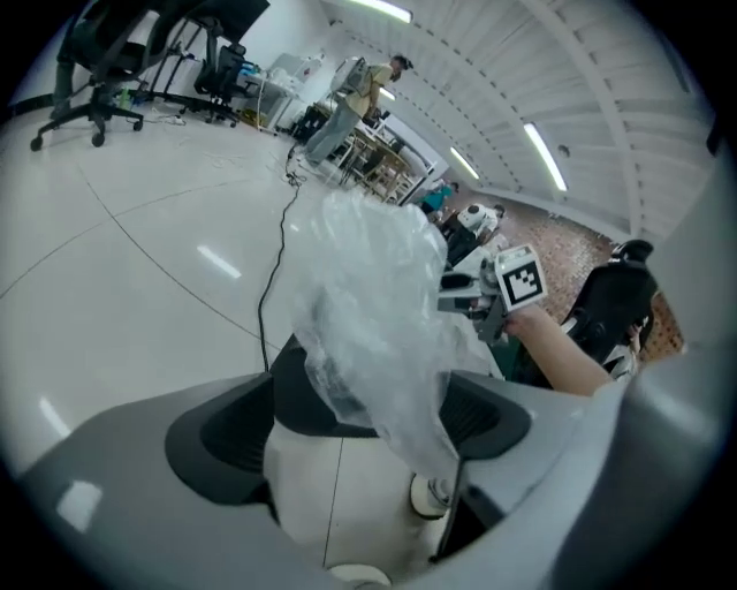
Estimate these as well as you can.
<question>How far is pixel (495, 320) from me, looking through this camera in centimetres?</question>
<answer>22.6 centimetres</answer>
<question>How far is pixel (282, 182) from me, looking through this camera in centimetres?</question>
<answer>98.0 centimetres</answer>
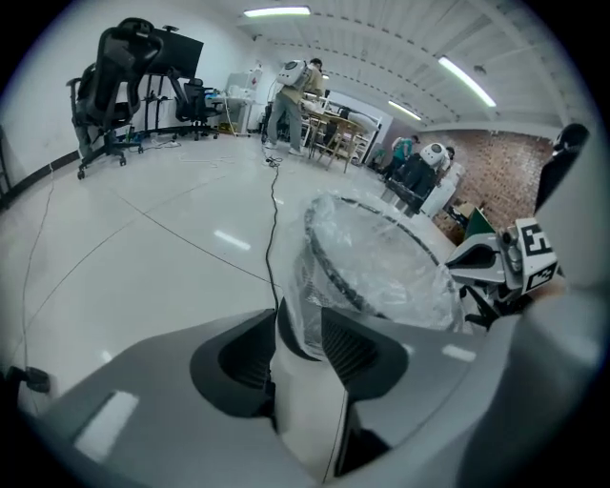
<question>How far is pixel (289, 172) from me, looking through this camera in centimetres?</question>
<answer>119.9 centimetres</answer>
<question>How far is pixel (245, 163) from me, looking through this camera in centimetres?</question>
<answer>107.7 centimetres</answer>
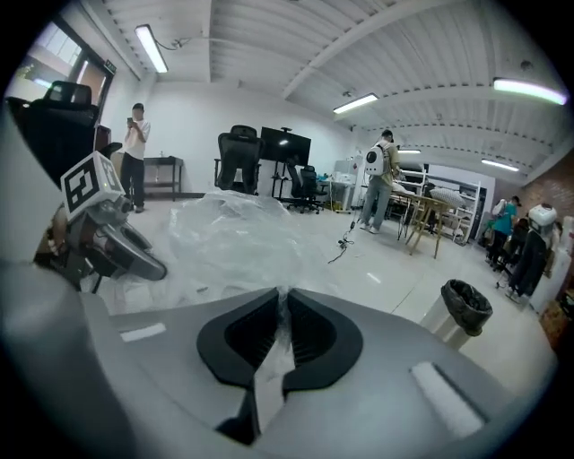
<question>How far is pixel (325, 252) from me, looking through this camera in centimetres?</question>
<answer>115.2 centimetres</answer>
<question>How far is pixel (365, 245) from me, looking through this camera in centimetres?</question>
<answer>143.0 centimetres</answer>
